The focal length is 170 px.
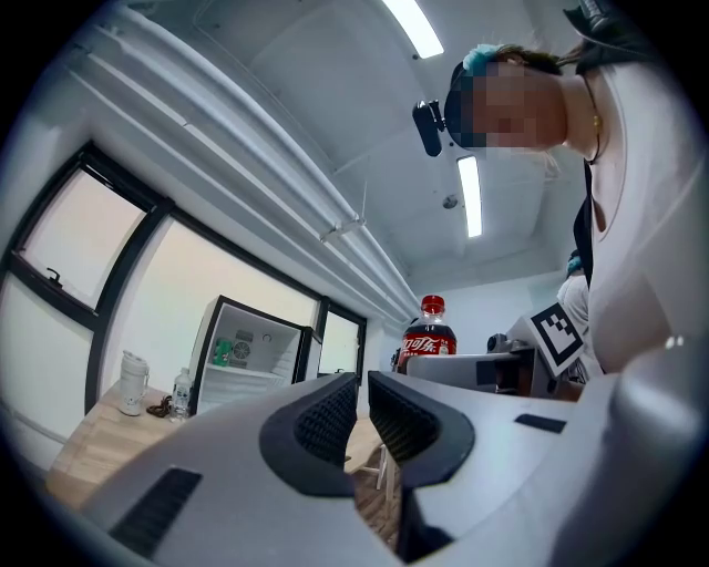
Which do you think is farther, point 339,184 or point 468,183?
point 339,184

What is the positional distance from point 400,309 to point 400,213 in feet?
5.223

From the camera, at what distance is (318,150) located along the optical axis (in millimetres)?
1658

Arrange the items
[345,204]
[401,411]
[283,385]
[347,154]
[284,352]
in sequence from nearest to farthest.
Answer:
[401,411], [283,385], [284,352], [345,204], [347,154]

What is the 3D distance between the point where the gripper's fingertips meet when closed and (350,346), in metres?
2.227

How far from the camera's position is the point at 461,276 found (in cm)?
309.1

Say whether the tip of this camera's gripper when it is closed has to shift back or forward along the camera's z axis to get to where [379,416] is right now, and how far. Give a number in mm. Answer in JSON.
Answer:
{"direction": "back", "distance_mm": 21}

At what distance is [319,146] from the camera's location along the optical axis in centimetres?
164.0

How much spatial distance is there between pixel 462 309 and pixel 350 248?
2.566 meters

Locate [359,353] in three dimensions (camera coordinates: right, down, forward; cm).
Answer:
(4.4, 99.7, 230.2)

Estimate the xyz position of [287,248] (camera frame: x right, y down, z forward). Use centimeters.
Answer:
(-55.3, -29.1, 126.8)

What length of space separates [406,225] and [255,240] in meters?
2.384

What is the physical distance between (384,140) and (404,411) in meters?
2.266

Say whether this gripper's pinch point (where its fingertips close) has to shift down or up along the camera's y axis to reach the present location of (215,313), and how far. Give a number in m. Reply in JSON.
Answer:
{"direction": "down", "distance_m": 0.050}

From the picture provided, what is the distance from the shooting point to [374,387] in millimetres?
95

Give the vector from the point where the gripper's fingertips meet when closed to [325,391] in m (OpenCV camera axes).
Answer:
(-0.024, 0.003, -0.031)

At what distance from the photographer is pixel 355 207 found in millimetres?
2120

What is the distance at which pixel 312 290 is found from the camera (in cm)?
181.2

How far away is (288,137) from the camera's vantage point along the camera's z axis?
0.678 metres

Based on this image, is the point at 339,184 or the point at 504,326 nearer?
the point at 339,184

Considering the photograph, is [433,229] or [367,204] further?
[433,229]

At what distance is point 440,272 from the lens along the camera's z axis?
3363 mm

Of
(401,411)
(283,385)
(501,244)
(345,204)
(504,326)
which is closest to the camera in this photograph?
(401,411)

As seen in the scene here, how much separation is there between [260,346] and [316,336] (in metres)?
0.301

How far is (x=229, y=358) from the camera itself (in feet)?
2.067

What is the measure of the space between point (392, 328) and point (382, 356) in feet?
2.040

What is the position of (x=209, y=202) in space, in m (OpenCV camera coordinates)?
(-0.906, -0.513, 0.774)
